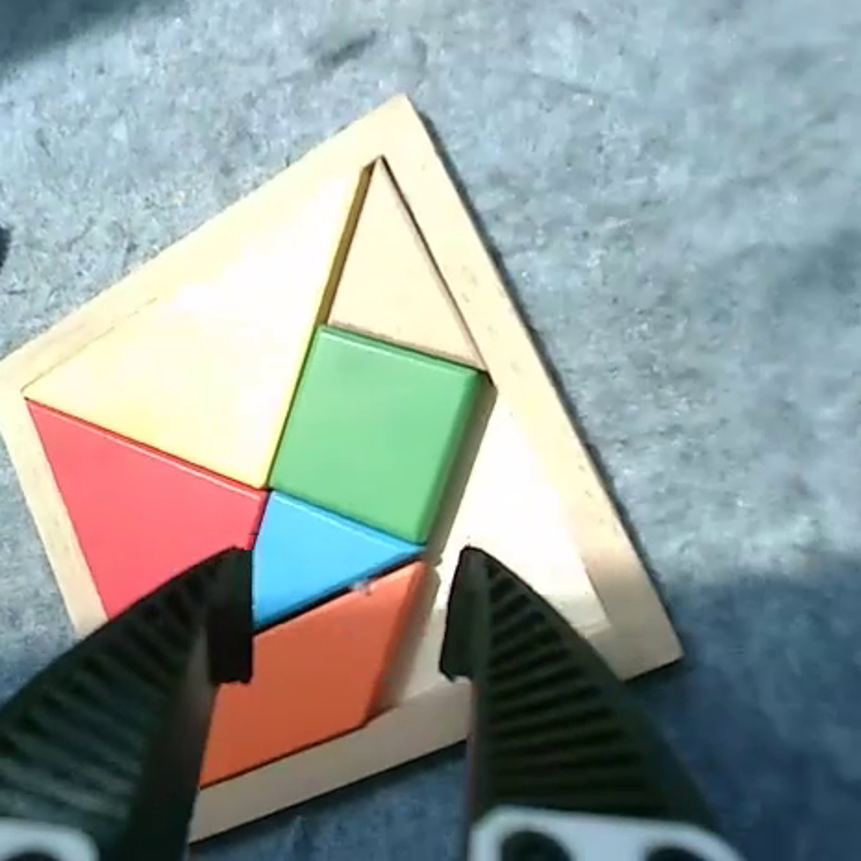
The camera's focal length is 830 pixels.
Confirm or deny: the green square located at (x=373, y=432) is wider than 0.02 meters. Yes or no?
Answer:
yes
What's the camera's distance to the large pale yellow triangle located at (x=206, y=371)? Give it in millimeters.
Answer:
about 185 millimeters
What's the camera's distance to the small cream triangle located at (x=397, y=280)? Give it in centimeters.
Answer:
about 17.0 centimeters
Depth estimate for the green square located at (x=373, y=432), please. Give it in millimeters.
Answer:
about 170 millimeters
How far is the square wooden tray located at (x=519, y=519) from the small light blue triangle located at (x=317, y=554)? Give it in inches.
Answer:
about 1.6 inches
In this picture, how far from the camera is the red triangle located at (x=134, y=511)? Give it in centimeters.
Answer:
about 19.1 centimeters
